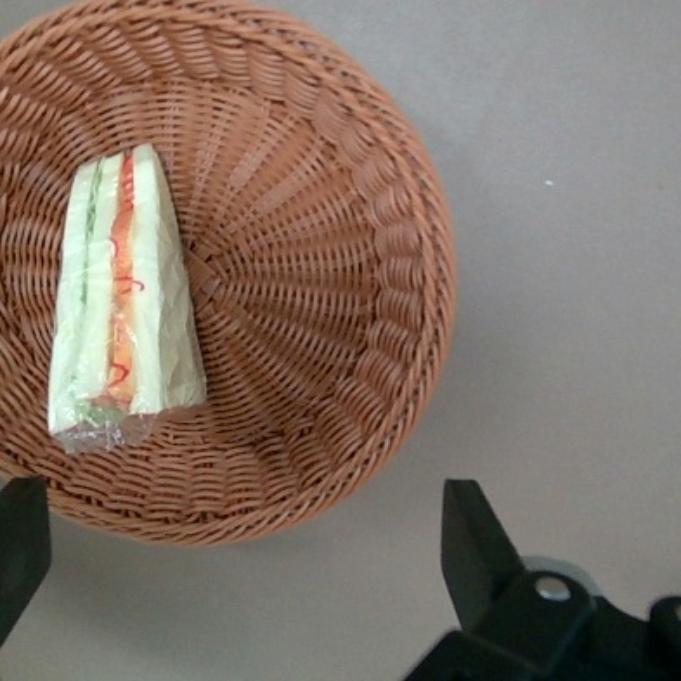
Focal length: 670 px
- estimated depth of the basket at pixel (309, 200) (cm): 37.3
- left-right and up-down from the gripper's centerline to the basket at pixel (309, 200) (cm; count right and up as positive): [+1.8, +5.7]
